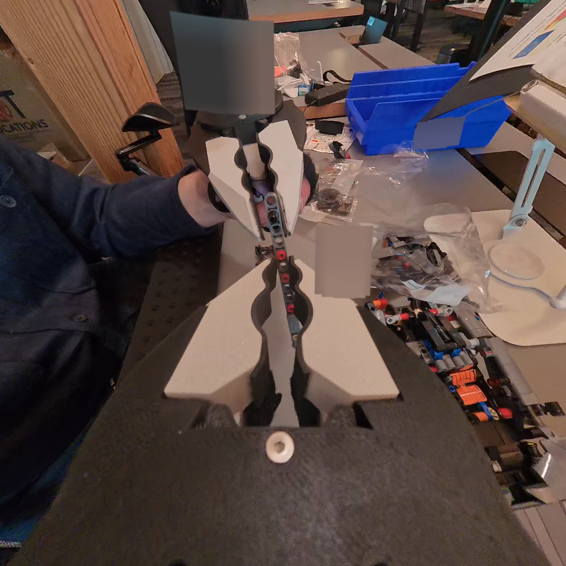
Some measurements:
**Question:** What's the z-distance of point (x=22, y=358) from the camera?
**Answer:** 239 millimetres.

**Question:** Camera-wise, point (x=241, y=230) or point (x=402, y=290), which is closer?
**Answer:** Point (x=402, y=290).

**Question:** How much deeper does point (x=455, y=179) sit in the image than point (x=72, y=182)?
**Answer:** 130 millimetres.

**Question:** How far does point (x=523, y=414) lie from the point of view of this shot?
**Answer:** 187 millimetres.

**Question:** Is the separation between point (x=351, y=4) and the camera under 3000 millimetres? Reply YES or NO.
**Answer:** YES.

**Question:** Roughly how far is point (x=455, y=179) from point (x=351, y=4) in the actual scene?
**Answer:** 1696 millimetres.

